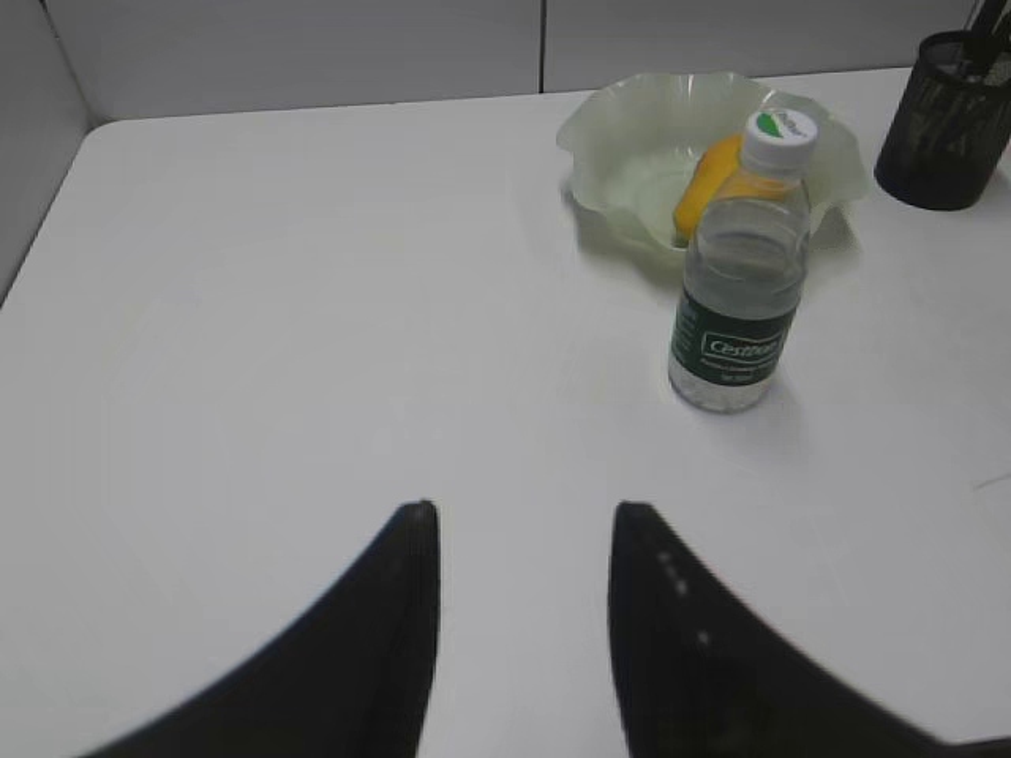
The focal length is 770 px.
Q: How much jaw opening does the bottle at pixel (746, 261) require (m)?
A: approximately 0.056 m
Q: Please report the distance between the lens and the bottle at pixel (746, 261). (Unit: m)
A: approximately 0.374 m
